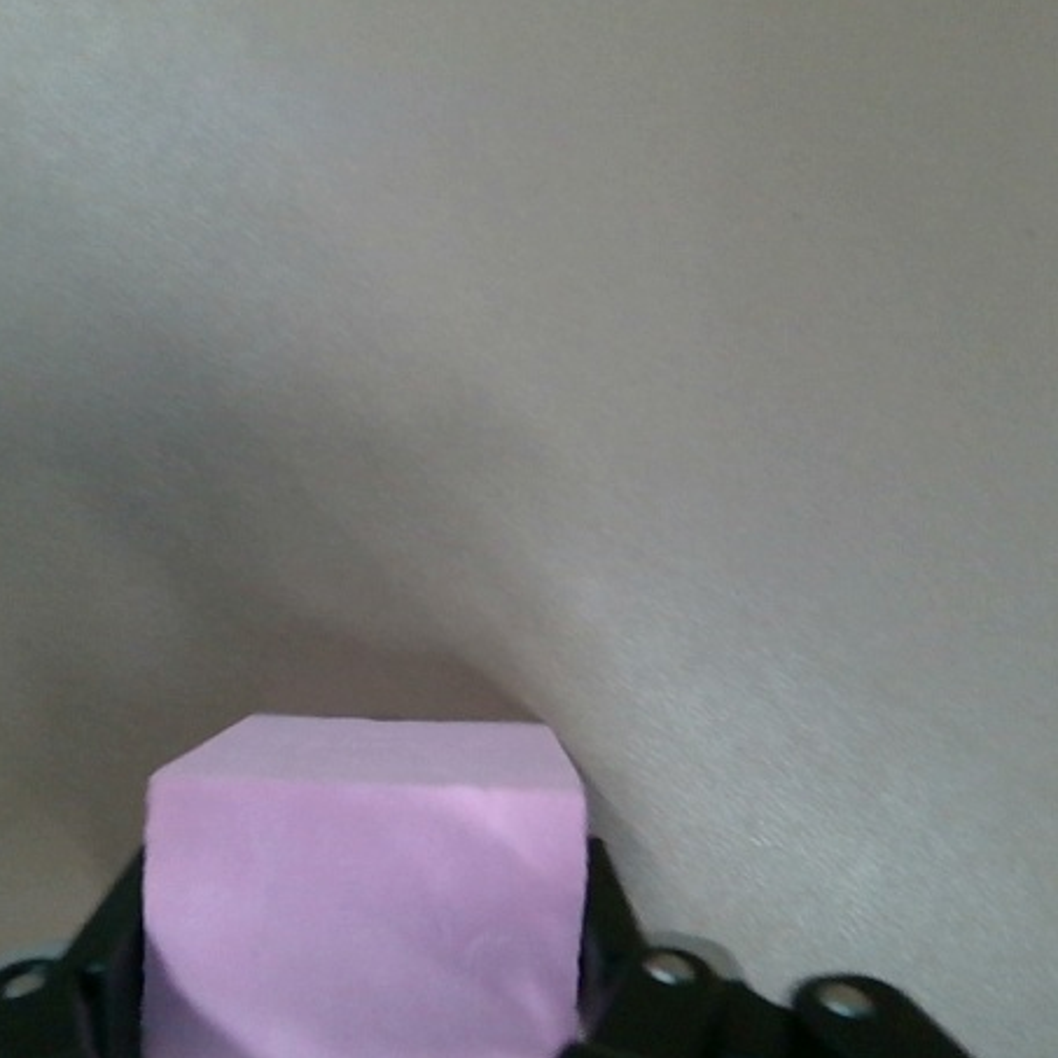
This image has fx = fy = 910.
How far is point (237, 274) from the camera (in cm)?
18.7
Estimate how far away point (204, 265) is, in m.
0.19
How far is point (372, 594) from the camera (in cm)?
18.4
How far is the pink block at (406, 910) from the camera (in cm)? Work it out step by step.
Physical size ≈ 5.9 cm
Opposite edges: (145, 907), (579, 912)
Apparent size = √((579 − 145)² + (912 − 907)²) = 434 px
Distance from the camera = focal length × physical size ÷ apparent size = 910 × 5.9 ÷ 434 = 12.4 cm
